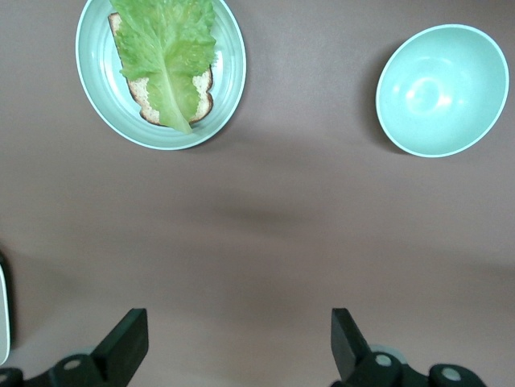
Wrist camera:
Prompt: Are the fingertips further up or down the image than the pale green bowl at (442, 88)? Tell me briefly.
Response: The fingertips are further down in the image.

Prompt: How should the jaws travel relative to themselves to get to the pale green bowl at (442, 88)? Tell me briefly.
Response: It's 0.224m right, 0.171m up and 0.213m forward.

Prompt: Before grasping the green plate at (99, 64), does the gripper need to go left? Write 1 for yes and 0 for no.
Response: 1

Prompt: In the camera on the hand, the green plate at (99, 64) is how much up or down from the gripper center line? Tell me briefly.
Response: That's 0.202m up, gripper frame.

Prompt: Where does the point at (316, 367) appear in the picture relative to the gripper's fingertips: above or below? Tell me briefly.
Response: The point at (316, 367) appears below the gripper's fingertips in the picture.

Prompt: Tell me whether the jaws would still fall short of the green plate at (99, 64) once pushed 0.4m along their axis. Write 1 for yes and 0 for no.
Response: 0

